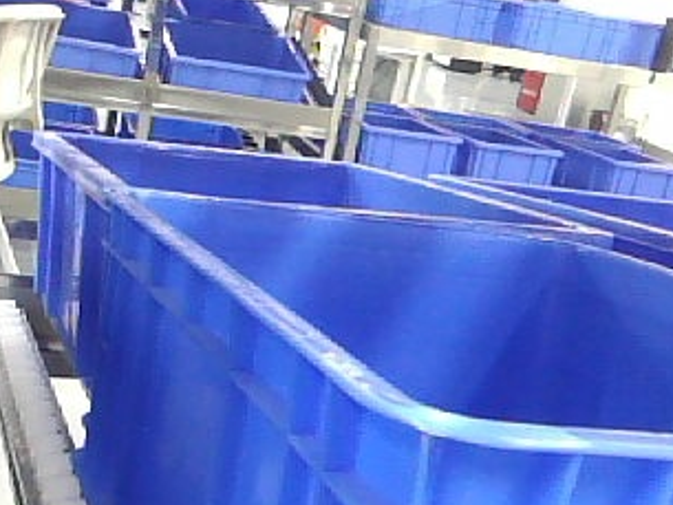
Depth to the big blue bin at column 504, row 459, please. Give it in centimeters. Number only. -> 24.3
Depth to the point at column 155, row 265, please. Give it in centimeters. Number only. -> 44.0
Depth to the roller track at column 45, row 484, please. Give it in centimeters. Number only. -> 56.1
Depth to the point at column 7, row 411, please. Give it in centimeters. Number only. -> 68.3
